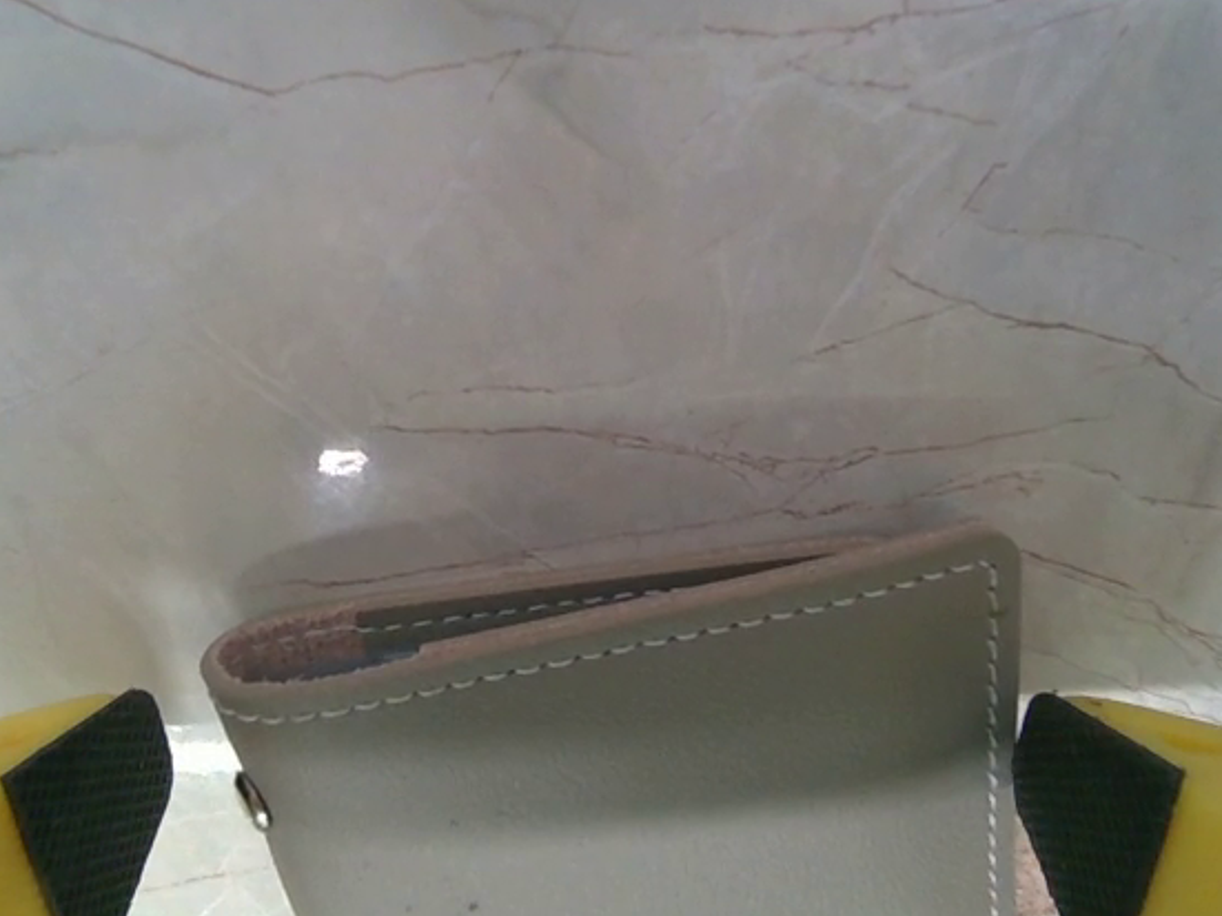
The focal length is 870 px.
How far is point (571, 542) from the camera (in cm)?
9.1
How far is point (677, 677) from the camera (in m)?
0.083
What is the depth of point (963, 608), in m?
0.084
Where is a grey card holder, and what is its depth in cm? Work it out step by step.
Position in the image: (746, 744)
Endpoints: (229, 734), (1012, 734)
Size in pixels = 1012 - 229 = 783 px
Real size: about 8.0 cm
Distance from the camera = focal length * real size / size in pixels = 870 * 8.0 / 783 = 8.9 cm
